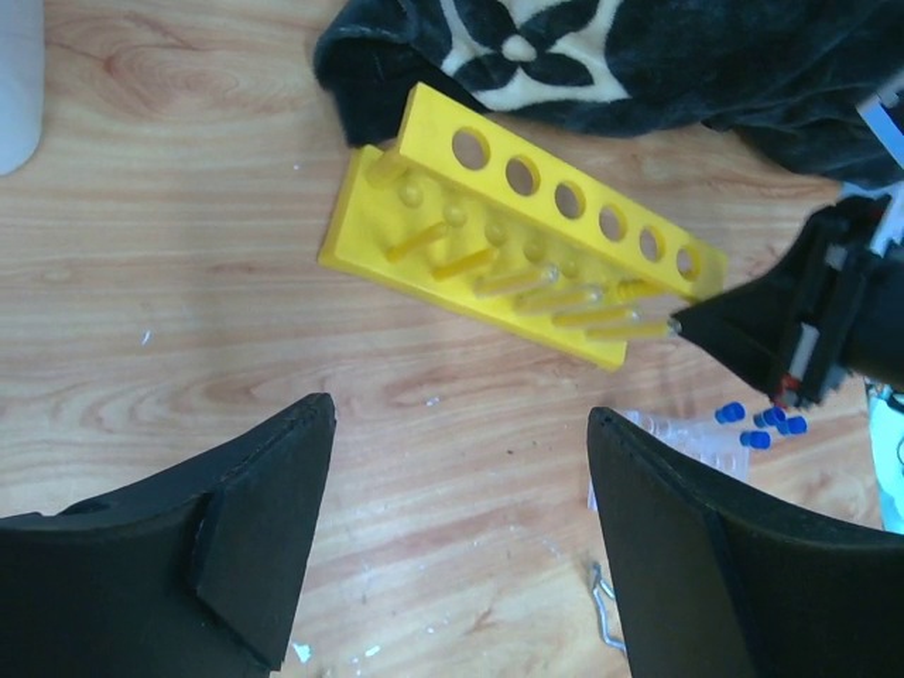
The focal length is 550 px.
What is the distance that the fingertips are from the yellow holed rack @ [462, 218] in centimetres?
approximately 21.9cm
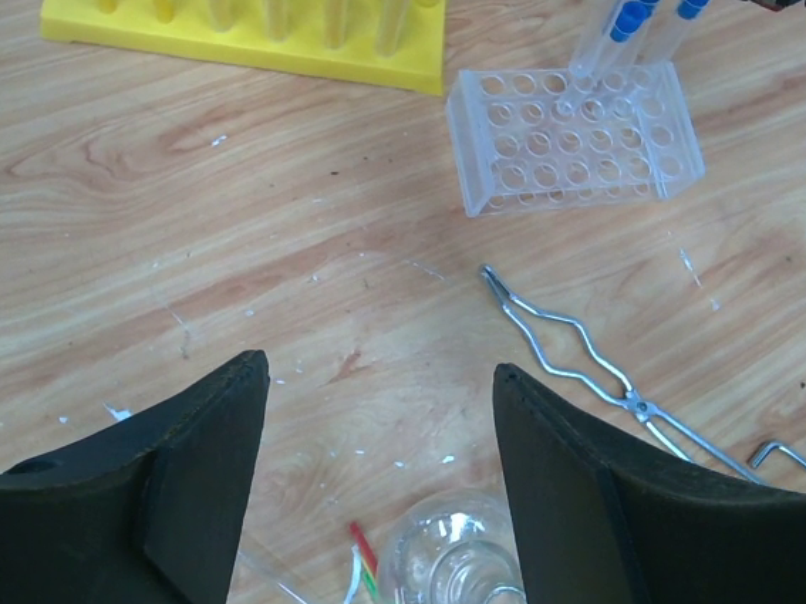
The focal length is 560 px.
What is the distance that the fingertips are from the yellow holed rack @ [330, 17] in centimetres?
approximately 23.5cm
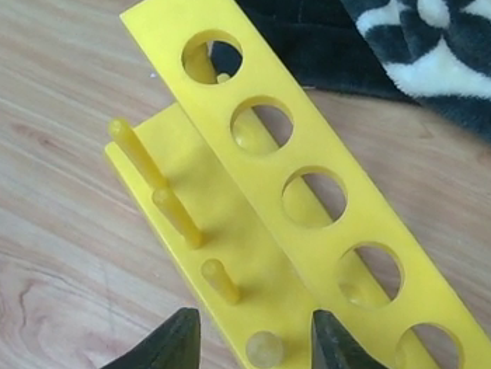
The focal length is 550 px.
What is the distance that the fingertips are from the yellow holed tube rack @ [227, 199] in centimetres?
approximately 12.4cm
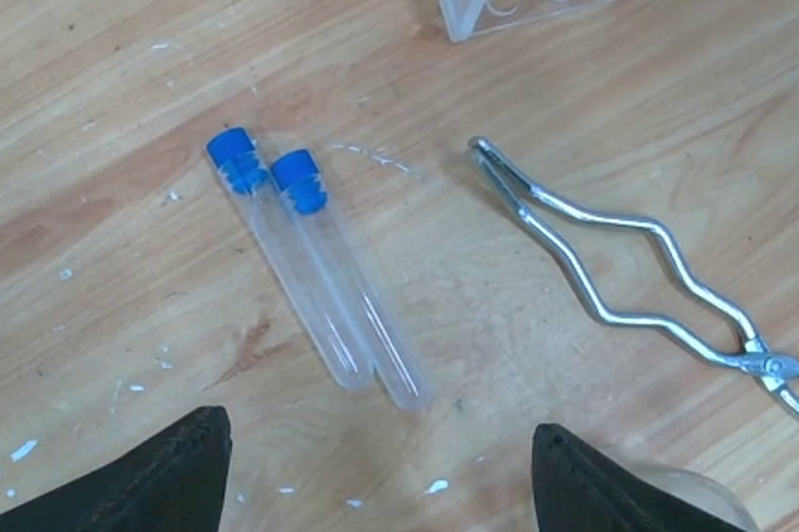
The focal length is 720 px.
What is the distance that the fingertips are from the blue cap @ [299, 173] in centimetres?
approximately 9.5cm
